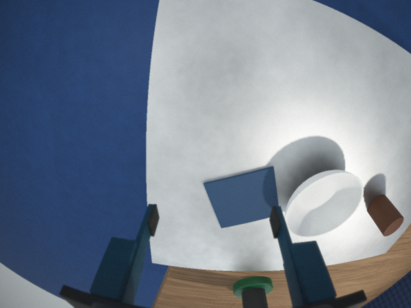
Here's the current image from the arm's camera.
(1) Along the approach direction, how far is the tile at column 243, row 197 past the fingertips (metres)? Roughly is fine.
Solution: 0.11 m
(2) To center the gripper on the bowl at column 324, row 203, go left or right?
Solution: right
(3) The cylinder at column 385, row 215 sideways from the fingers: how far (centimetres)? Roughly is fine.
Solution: right by 27 cm
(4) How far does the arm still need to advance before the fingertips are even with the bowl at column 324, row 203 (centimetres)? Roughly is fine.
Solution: 12 cm
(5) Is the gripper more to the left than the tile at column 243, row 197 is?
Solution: yes
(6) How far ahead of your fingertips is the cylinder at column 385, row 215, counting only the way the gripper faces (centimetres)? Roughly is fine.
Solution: 8 cm
